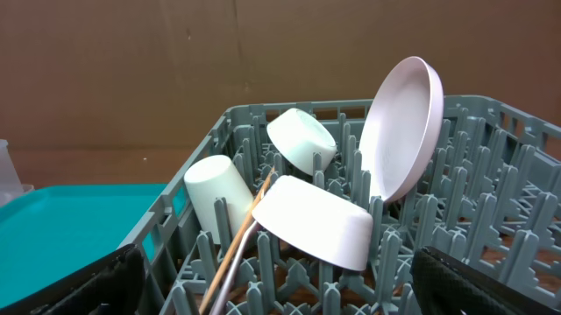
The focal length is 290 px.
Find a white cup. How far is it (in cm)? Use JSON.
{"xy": [213, 178], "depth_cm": 30.1}
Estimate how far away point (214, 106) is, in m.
0.615
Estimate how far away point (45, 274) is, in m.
0.336
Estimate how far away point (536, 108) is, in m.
0.540
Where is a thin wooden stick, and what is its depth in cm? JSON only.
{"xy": [209, 297], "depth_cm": 23.8}
